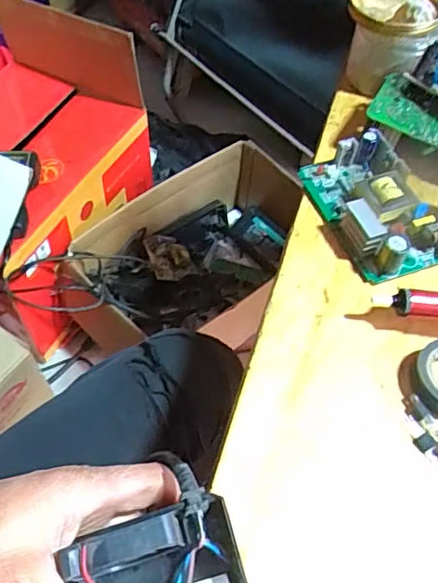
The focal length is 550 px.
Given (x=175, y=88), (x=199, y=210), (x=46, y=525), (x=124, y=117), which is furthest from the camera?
(x=175, y=88)

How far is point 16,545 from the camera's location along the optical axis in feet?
0.736

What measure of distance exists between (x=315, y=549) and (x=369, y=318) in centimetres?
15.7

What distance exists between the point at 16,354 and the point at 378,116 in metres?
0.465

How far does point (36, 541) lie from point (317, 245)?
28.7 cm

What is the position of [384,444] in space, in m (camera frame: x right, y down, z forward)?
(0.101, 0.094, 0.342)

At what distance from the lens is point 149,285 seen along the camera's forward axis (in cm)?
93.7

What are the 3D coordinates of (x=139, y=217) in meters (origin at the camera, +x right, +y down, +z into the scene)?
(-0.134, -0.126, 0.933)

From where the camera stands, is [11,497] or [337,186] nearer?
[11,497]

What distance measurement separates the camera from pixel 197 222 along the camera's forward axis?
1.036m

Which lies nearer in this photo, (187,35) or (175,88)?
(187,35)

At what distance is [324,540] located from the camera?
313 millimetres

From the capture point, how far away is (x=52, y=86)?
3.063 ft

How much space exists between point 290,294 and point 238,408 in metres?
0.097

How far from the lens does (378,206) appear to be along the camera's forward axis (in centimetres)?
41.8

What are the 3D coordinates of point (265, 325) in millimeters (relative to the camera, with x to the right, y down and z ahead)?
(32, 24, 386)

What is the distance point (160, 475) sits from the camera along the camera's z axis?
276 mm

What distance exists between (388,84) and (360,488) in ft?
1.096

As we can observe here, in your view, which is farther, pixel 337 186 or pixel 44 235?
pixel 44 235

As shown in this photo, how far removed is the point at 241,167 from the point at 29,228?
0.426 metres

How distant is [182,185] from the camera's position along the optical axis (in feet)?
3.155

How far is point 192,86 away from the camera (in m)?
1.221

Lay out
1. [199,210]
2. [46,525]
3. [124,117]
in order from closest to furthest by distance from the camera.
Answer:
[46,525] < [124,117] < [199,210]
